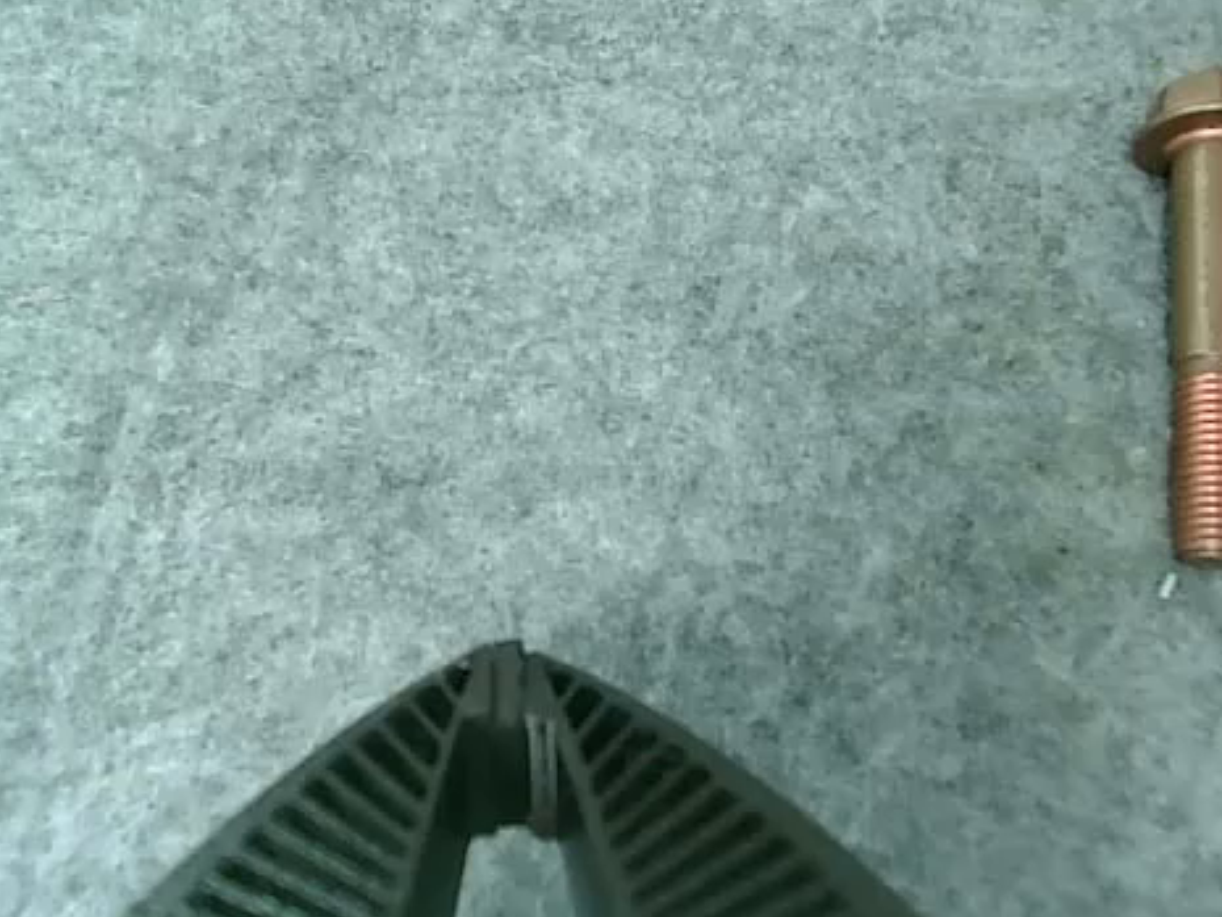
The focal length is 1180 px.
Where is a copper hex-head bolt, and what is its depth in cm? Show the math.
Pixel: (1215, 127)
Endpoints: (1172, 541), (1215, 70)
Size in the image = √((1215 - 1172)² + (541 - 70)²) = 473 px
Physical size ≈ 7.2 cm
Depth = focal length · physical size / size in the image = 1180 · 7.2 / 473 = 18.0 cm
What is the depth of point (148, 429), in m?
0.170
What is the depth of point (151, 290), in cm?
17.7
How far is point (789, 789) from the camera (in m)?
0.159
